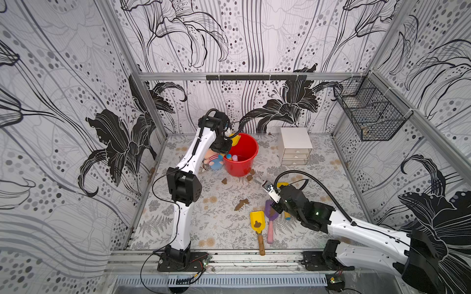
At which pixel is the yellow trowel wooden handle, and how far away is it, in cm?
(257, 218), 86.3 cm
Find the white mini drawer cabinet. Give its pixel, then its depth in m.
(295, 146), 0.972 m
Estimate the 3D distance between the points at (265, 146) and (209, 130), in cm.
61.0
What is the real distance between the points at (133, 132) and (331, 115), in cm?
117.0
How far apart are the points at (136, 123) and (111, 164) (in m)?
0.27
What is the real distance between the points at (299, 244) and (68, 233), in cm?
86.4
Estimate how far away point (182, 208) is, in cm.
60.1
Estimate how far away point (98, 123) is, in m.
0.70
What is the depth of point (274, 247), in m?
0.79
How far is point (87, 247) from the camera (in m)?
0.67
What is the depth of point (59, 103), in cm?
54.3
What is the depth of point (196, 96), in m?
1.05
